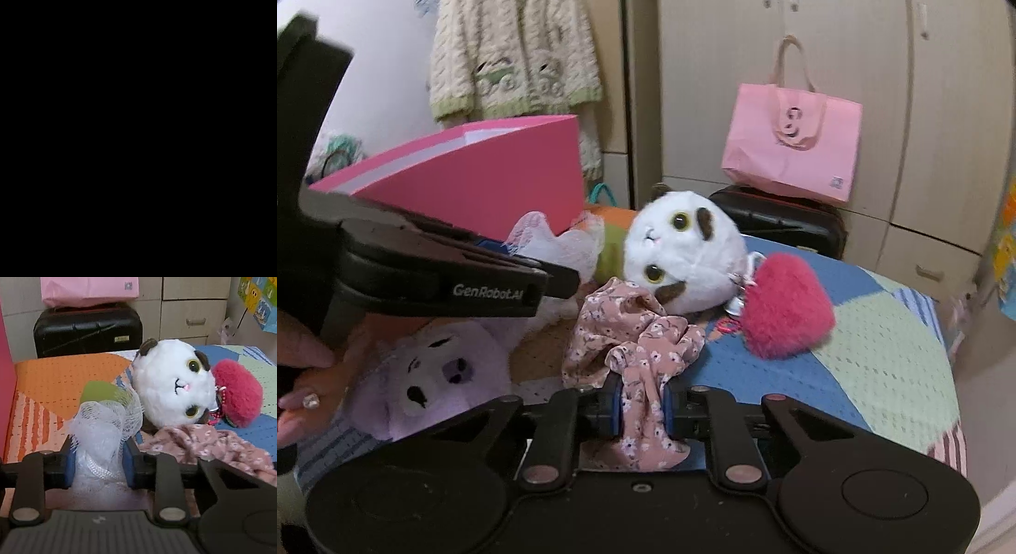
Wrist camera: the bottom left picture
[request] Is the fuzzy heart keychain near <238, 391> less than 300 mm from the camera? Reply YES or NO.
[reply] YES
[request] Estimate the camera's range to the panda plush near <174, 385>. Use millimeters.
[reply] Approximately 176 mm
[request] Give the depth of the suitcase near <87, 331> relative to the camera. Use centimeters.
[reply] Approximately 73 cm
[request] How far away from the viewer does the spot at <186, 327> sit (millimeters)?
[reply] Approximately 1082 mm
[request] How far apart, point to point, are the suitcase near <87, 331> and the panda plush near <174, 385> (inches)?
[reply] Approximately 25 in
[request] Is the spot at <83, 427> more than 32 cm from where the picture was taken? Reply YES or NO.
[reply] NO
